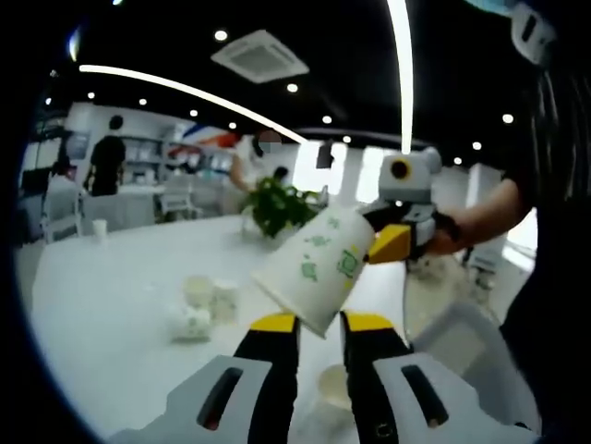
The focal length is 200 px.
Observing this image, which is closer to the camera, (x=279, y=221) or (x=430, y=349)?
(x=430, y=349)

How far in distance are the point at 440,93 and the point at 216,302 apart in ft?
10.99

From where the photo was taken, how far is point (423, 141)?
3819 millimetres

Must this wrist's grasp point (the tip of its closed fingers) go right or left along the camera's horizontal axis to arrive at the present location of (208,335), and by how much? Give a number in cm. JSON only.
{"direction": "left", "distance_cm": 19.9}

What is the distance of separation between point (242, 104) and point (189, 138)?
1636 mm

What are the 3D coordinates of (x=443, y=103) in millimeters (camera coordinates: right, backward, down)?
(2008, -2154, -1957)

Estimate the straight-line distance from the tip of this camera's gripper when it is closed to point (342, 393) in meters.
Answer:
0.15

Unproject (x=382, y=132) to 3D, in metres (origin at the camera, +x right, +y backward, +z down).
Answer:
(1.600, -4.167, -2.277)

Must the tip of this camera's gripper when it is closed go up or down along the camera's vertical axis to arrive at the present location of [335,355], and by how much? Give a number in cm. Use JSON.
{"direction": "down", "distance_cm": 19.7}

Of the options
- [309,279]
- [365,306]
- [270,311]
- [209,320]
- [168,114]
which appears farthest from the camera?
[168,114]

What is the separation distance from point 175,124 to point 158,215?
302.9cm

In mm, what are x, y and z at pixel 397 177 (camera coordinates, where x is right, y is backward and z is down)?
(101, -224, -62)

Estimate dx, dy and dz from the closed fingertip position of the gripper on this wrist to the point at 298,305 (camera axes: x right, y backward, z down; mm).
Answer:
(-6, 29, -10)

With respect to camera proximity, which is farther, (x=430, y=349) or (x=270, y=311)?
(x=270, y=311)

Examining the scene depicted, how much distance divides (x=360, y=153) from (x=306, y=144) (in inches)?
64.09

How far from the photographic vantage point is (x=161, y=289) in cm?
37.3

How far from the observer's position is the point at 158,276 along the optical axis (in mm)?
422

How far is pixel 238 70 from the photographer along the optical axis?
1886 millimetres

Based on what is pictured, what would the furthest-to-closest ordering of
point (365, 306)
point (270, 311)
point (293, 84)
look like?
point (293, 84) > point (365, 306) > point (270, 311)

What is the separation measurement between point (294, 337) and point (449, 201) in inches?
208.78

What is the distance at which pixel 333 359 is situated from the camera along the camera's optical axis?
1.024 ft

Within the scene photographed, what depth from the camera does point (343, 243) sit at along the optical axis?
0.12 meters

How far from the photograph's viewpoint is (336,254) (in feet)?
0.39

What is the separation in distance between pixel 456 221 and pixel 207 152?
17.639ft

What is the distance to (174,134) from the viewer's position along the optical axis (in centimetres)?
349.2

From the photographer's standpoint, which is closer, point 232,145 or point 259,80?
point 259,80

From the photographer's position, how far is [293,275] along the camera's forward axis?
10.4 centimetres
